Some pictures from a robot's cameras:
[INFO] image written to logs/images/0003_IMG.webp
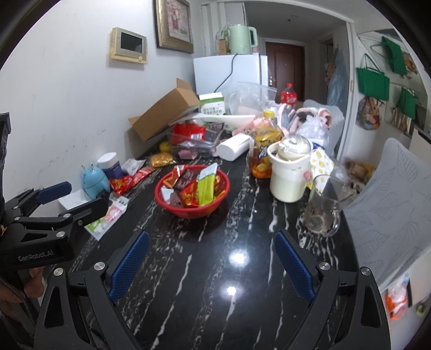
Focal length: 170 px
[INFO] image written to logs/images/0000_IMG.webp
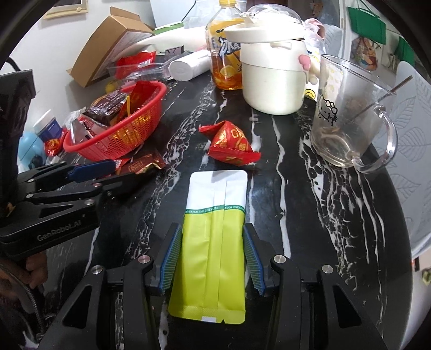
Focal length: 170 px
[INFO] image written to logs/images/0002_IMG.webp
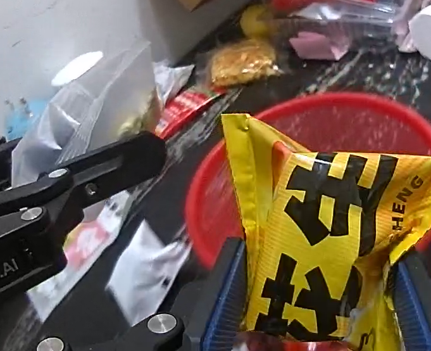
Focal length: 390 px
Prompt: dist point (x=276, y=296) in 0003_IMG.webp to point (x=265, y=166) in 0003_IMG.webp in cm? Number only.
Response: 34.2

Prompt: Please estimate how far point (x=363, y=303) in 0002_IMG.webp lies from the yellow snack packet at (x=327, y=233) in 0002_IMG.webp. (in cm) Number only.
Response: 2.4

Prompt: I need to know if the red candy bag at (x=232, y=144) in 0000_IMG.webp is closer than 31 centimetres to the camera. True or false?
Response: True.

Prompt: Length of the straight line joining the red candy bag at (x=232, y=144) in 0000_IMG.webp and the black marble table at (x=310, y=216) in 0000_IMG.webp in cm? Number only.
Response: 9.5

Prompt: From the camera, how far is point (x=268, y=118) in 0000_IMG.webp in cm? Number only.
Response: 21.3

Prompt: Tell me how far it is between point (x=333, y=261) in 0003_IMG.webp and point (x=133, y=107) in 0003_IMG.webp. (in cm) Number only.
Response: 85.2

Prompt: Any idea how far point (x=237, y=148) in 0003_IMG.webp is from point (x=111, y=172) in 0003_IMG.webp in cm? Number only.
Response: 44.2

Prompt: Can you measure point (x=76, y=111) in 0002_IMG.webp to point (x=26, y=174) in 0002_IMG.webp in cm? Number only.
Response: 3.2

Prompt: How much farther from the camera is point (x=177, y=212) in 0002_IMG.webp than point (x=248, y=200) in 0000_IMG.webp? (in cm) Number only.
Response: 21.8

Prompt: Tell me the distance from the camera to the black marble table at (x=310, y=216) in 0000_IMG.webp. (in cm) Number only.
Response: 12.5

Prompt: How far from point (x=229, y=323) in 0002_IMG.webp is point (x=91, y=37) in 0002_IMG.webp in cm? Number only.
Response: 49.2

